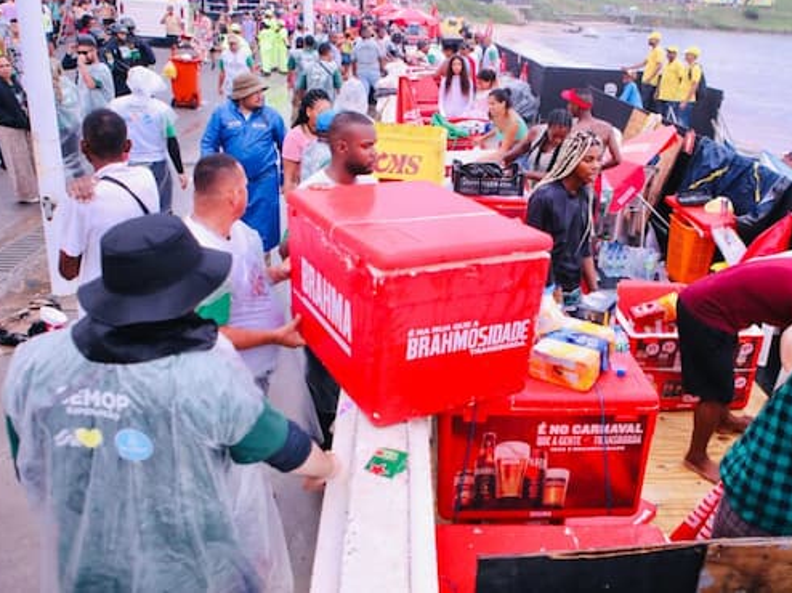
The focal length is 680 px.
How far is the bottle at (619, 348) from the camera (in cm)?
323.8
